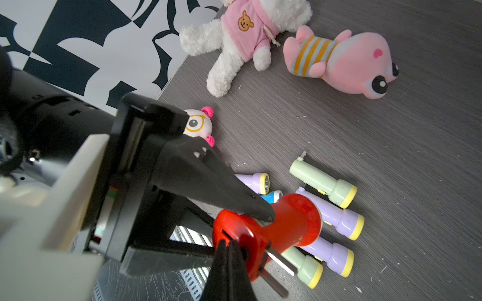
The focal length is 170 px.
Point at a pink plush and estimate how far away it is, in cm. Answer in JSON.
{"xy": [350, 61], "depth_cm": 29.3}
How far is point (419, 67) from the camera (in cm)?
32.2
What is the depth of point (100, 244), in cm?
9.3
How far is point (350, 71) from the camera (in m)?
0.30
